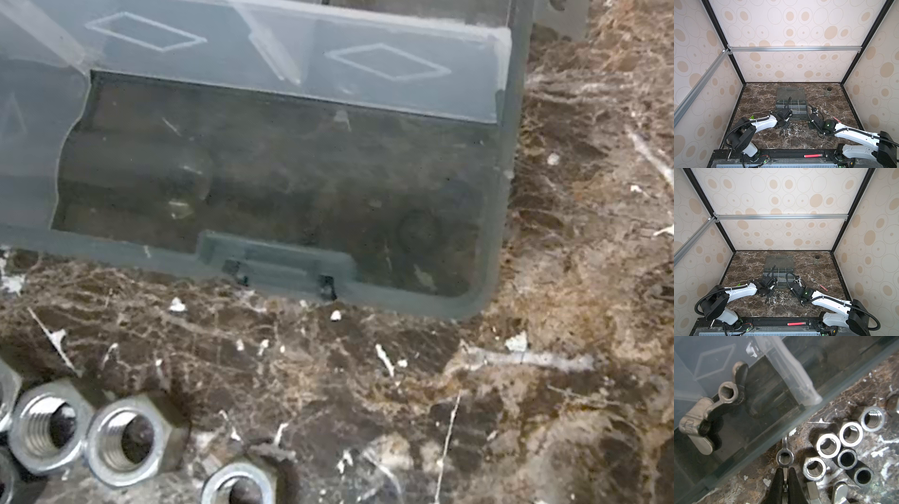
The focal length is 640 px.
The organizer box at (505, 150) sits 15.8 centimeters from the camera.
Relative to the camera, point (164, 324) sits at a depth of 22.6 centimeters.
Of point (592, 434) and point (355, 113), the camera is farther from point (355, 113).
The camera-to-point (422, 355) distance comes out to 20.1 centimeters.
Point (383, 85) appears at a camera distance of 20.2 centimeters.
